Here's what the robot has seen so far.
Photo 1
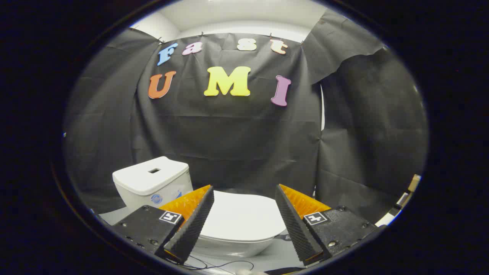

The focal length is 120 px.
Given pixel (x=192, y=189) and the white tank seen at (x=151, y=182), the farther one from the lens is pixel (x=192, y=189).
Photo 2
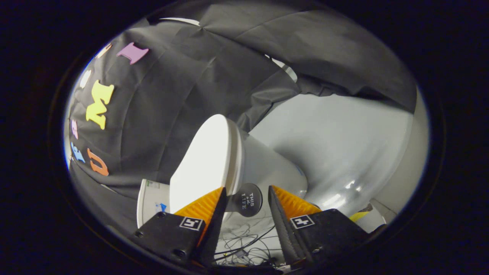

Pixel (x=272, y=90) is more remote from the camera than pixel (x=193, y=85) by 16 cm.
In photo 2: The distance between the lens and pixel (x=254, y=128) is 109 cm.
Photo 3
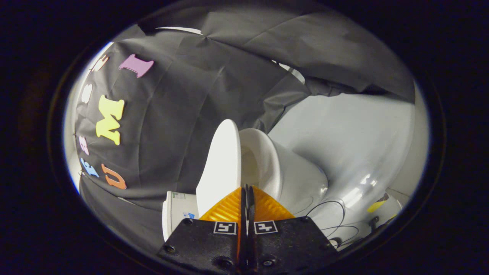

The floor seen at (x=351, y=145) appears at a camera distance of 42 cm.
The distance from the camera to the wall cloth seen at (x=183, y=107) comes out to 77 cm.
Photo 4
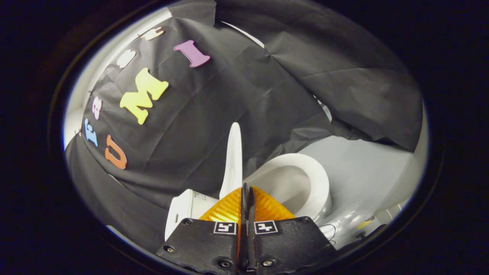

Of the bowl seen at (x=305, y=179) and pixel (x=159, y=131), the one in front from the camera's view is the bowl seen at (x=305, y=179).
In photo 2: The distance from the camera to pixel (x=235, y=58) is 69 cm.
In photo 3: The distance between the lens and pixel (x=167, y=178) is 89 cm.
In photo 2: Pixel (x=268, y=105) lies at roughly 97 cm from the camera.
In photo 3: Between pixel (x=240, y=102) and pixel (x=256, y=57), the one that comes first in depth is pixel (x=256, y=57).
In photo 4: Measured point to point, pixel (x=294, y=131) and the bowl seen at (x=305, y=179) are 76 cm apart.
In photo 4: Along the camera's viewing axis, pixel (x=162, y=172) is 85 cm out.
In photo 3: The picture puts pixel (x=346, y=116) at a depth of 48 cm.
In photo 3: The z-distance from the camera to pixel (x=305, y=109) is 80 cm.
